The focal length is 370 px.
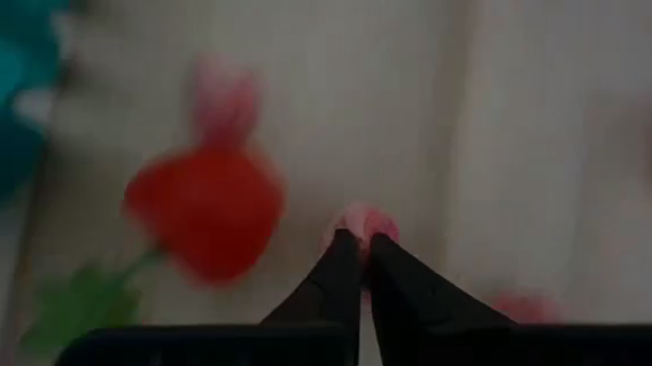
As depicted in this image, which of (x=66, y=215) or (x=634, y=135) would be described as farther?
(x=634, y=135)

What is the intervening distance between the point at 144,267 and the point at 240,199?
0.04 metres

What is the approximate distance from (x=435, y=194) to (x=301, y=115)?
0.06 meters

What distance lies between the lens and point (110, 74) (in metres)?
0.13

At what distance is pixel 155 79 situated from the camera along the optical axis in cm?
13.0

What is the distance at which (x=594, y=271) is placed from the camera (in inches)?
5.42

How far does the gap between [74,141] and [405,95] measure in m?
0.12

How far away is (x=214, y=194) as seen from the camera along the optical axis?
0.391 feet

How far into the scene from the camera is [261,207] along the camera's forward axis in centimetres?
12.3

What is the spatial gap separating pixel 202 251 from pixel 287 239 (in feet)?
0.09

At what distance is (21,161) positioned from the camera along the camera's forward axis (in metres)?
0.12

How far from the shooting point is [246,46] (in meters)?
0.14

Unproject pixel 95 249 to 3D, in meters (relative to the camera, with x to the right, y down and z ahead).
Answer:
(-0.076, 0.022, 0.122)

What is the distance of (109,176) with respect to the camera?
0.409 feet

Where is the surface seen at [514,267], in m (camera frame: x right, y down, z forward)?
(0.069, 0.031, 0.135)

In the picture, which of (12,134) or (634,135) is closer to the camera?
(12,134)

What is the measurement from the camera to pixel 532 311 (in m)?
0.13

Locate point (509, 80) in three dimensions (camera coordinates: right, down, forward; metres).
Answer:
(0.071, -0.039, 0.143)

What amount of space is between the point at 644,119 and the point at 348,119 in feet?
0.40

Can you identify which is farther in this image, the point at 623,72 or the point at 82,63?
the point at 623,72

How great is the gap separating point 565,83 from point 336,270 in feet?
0.42
